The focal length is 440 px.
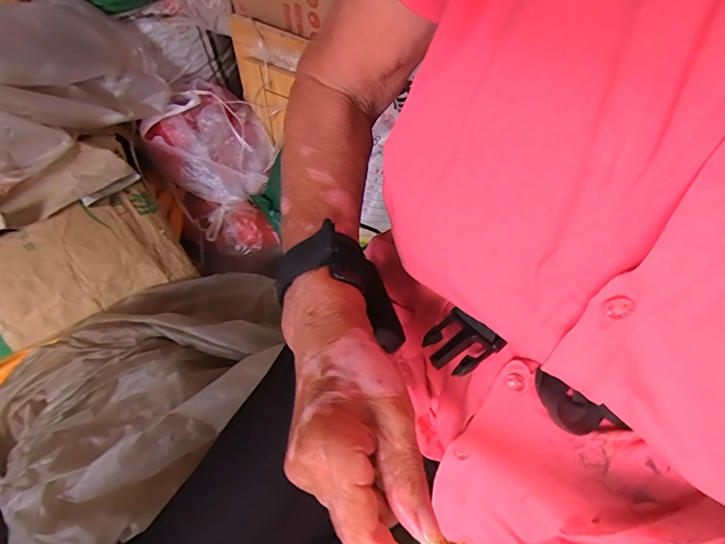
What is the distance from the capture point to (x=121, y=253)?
0.798 meters

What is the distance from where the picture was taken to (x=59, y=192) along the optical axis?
77.0 centimetres

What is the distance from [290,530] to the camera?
32.3 cm

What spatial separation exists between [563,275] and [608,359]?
0.132 feet

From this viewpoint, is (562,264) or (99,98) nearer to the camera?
(562,264)

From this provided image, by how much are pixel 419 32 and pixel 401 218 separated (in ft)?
0.392

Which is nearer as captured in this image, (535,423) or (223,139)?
(535,423)

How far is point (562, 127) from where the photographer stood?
19.4cm

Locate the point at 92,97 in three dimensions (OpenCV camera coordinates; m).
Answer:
(-0.504, -0.326, 0.827)

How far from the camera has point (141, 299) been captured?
80.0cm

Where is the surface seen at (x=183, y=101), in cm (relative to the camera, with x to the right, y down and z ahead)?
(-36.8, -35.0, 91.0)

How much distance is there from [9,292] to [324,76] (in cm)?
69.8

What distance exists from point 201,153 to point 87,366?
465 millimetres

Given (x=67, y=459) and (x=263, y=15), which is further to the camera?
(x=263, y=15)

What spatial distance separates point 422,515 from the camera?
203 mm

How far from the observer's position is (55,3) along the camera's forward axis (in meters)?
0.782

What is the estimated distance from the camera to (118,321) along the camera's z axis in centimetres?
72.5

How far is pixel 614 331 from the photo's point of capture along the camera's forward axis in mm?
189

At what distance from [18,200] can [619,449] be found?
3.086 feet

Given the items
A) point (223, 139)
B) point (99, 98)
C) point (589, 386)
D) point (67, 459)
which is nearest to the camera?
point (589, 386)

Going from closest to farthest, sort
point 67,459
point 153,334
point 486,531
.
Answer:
point 486,531, point 67,459, point 153,334

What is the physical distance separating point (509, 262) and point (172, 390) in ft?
2.014

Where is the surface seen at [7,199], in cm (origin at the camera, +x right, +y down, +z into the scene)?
(-59.2, -12.1, 73.9)
